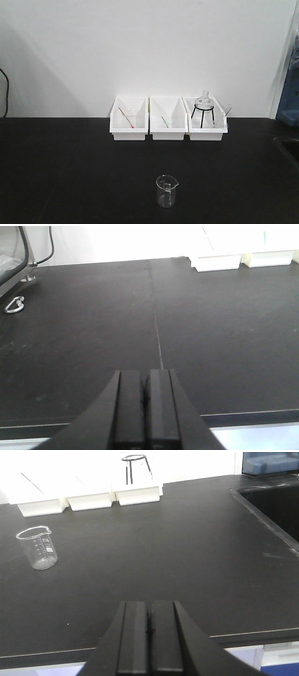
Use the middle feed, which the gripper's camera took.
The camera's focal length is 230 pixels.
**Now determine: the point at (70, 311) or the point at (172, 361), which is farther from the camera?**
The point at (70, 311).

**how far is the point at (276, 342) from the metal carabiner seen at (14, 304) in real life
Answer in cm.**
Approx. 60.4 cm.

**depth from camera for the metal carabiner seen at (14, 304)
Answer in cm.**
Approx. 60.4 cm.

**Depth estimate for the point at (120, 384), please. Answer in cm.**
Approx. 10.1 cm.

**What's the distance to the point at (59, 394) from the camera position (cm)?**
Approx. 32.5 cm.

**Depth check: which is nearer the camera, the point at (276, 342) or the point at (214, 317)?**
The point at (276, 342).

